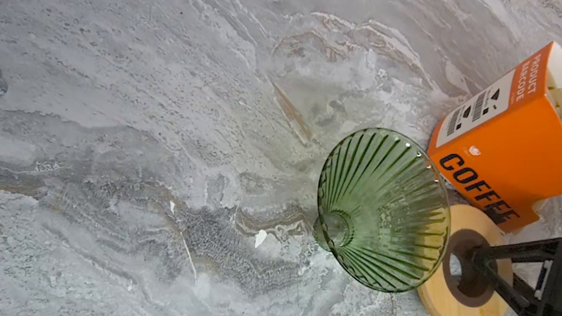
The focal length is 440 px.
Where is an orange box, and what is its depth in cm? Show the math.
Position in the image: (500, 150)
Endpoints: (486, 88), (560, 194)
Size in the image = sqrt((560 - 486)^2 + (194 - 88)^2) = 129 px
Physical size ≈ 9.8 cm
Distance from the camera = focal length * physical size / size in the image = 440 * 9.8 / 129 = 33.4 cm
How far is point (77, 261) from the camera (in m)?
0.257
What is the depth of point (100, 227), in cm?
26.6
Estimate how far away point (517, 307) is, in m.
0.335
